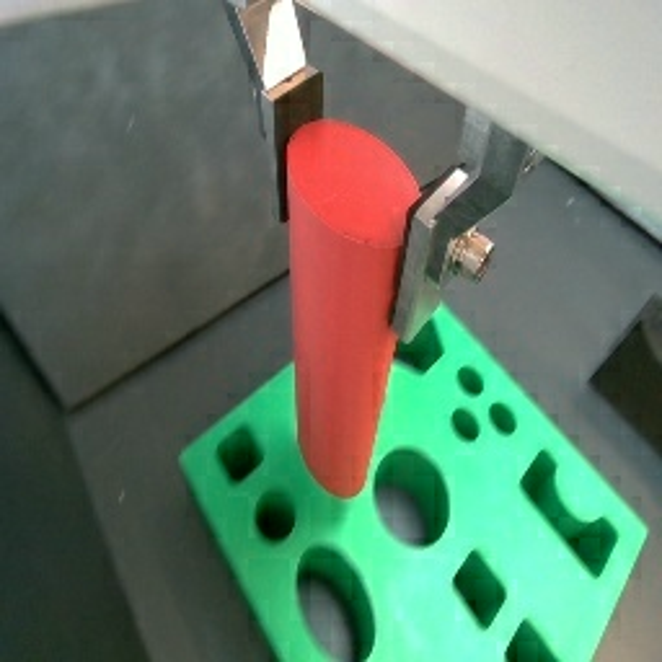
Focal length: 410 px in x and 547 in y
- Out of the spot at 314,151 and the green block at 415,531, which one is the farther away?
- Looks like the green block at 415,531.
